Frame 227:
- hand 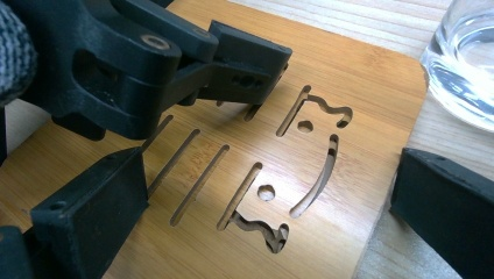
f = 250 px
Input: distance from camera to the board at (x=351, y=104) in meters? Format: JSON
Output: {"estimate_m": 0.093}
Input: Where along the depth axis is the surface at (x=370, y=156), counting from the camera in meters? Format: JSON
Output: {"estimate_m": 0.084}
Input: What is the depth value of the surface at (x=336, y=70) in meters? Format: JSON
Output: {"estimate_m": 0.100}
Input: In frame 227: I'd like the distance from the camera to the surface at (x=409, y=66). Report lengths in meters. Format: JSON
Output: {"estimate_m": 0.097}
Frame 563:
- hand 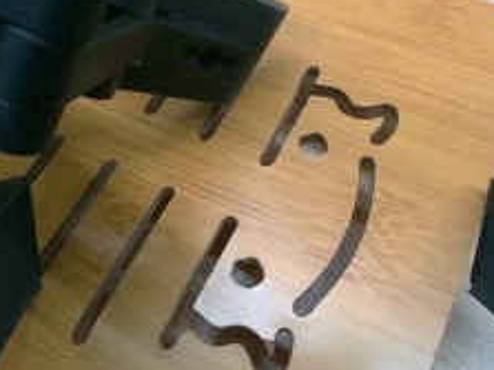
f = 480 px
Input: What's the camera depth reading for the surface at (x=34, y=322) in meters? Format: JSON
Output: {"estimate_m": 0.087}
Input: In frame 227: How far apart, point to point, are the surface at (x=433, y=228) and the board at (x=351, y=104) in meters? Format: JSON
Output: {"estimate_m": 0.046}
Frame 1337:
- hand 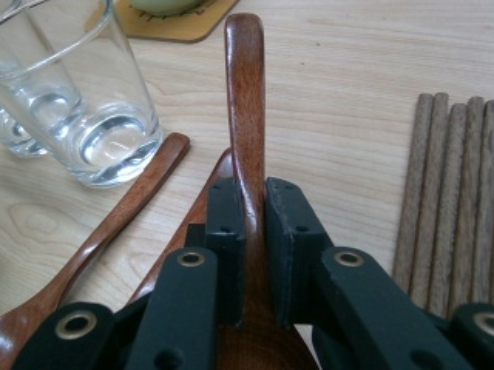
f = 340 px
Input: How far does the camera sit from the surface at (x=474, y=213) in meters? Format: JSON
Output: {"estimate_m": 0.147}
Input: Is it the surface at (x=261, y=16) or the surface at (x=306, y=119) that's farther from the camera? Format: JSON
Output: {"estimate": "surface at (x=261, y=16)"}
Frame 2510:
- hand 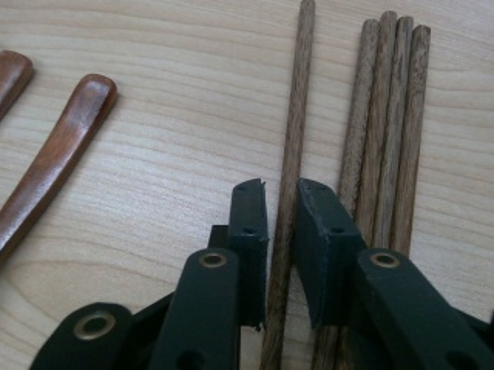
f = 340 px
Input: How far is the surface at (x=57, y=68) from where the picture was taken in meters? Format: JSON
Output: {"estimate_m": 0.146}
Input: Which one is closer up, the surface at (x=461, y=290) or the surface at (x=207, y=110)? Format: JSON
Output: {"estimate": "surface at (x=461, y=290)"}
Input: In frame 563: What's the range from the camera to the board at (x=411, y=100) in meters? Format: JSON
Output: {"estimate_m": 0.098}
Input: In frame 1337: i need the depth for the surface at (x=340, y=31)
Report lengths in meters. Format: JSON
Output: {"estimate_m": 0.252}
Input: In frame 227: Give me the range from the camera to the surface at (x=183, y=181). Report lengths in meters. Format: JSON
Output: {"estimate_m": 0.090}
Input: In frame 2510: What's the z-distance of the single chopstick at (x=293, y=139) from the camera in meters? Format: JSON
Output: {"estimate_m": 0.127}
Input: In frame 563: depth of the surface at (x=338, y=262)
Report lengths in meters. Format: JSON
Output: {"estimate_m": 0.088}
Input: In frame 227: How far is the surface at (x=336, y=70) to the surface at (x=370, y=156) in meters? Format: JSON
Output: {"estimate_m": 0.037}
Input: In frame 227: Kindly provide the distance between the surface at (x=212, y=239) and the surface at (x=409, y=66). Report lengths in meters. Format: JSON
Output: {"estimate_m": 0.097}
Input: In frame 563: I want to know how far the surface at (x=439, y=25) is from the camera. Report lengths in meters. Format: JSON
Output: {"estimate_m": 0.104}
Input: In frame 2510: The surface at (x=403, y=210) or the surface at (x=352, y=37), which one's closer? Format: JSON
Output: {"estimate": "surface at (x=403, y=210)"}
